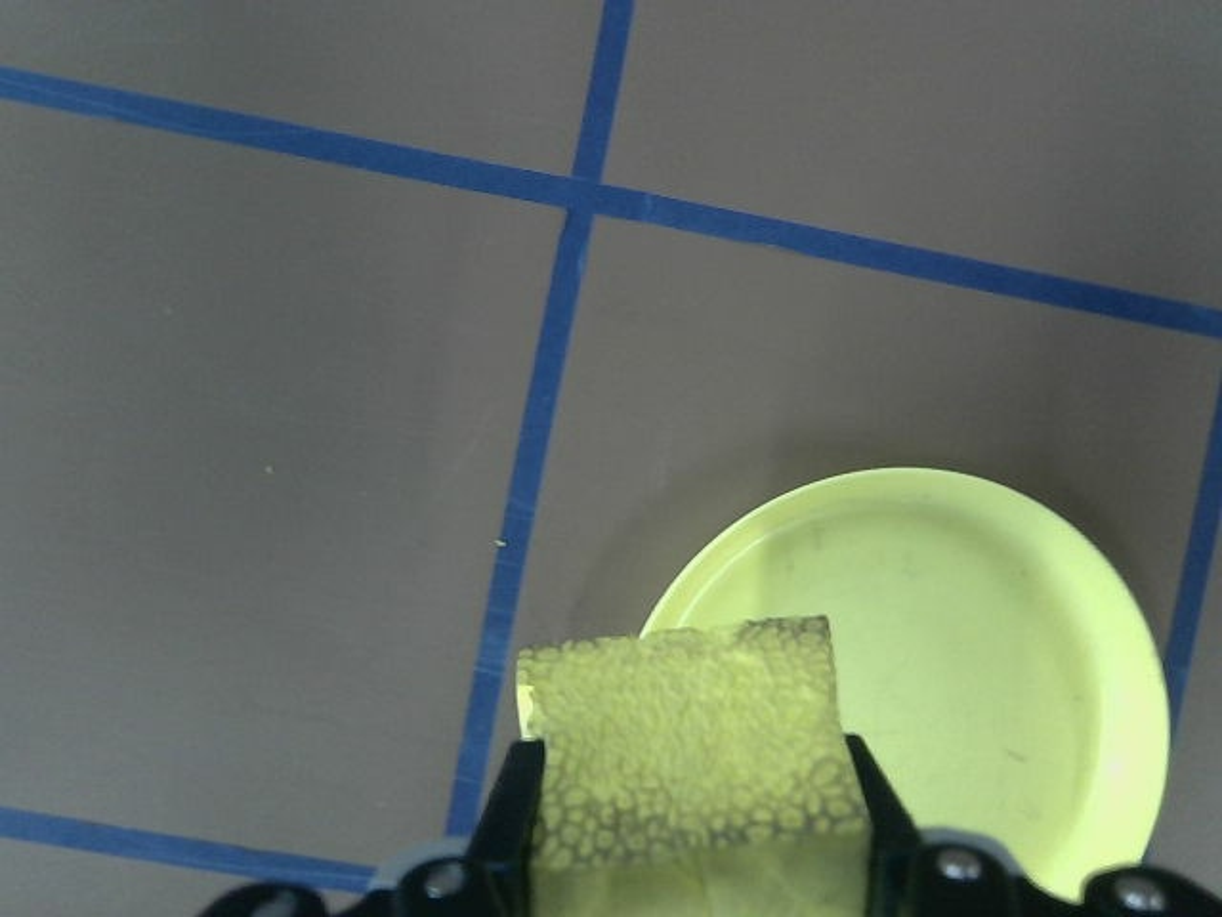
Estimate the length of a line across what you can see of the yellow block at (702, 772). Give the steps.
Real size: about 5.0 cm
Edge pixels: (538, 780), (853, 765)
Apparent size = sqrt((853 - 538)^2 + (780 - 765)^2) = 315 px
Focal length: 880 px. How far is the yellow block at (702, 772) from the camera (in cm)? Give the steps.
Distance = focal length * real size / apparent size = 880 * 5.0 / 315 = 14.0 cm
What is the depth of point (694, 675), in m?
0.159
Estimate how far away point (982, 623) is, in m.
0.306
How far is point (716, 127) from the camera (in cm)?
29.6
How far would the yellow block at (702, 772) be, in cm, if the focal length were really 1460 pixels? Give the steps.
Distance = focal length * real size / apparent size = 1460 * 5.0 / 315 = 23.2 cm
